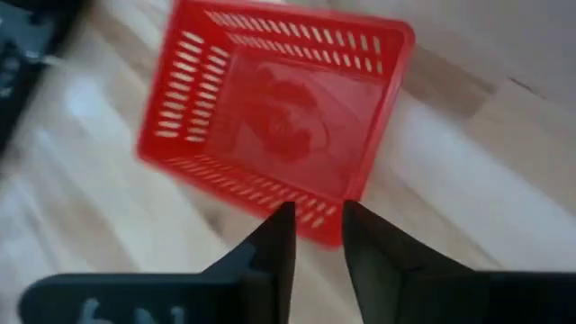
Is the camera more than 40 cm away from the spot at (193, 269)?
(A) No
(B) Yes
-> A
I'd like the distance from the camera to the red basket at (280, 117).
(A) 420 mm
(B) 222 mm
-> B
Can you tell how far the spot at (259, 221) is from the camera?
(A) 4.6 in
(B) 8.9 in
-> B
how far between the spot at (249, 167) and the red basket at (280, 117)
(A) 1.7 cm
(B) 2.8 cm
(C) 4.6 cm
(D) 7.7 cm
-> C
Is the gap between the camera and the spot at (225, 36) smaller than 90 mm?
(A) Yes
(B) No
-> B
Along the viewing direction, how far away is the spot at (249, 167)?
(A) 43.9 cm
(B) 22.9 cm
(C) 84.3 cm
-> B
